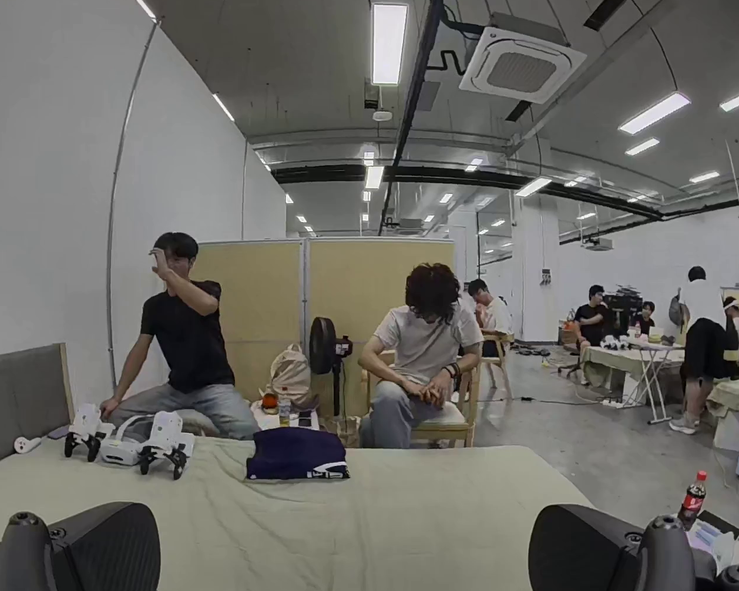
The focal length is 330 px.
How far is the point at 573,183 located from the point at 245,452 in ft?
28.470

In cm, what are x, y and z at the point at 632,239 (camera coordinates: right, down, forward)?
(683.4, -172.1, 698.6)

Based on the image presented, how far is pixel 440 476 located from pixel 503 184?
701.5cm

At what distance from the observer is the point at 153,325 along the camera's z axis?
1.342 meters

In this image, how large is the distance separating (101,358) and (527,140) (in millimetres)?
7677

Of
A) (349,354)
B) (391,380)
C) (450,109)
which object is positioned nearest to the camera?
(391,380)

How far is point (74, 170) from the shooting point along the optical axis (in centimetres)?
117.0

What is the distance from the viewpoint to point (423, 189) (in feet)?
23.485

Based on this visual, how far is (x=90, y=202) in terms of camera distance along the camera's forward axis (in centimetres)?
132.4

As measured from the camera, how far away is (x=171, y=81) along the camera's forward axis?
6.493 ft

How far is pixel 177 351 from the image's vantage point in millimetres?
1342

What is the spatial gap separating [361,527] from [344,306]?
1.563 meters

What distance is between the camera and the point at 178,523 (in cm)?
57.1

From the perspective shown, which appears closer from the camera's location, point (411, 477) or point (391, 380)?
point (411, 477)

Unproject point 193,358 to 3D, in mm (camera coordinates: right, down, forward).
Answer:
(-795, 269, 1350)

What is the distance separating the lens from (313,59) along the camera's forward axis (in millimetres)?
4896

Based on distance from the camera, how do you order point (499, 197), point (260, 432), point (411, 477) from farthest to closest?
1. point (499, 197)
2. point (260, 432)
3. point (411, 477)

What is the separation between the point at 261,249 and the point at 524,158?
6.661 m

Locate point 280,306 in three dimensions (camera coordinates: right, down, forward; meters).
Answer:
(-0.583, 0.068, 2.140)

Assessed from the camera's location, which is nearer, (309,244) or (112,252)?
(112,252)

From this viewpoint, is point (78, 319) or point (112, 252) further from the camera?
point (112, 252)

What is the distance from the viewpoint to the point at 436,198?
23.906 ft

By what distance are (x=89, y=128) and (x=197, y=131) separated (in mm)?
1428
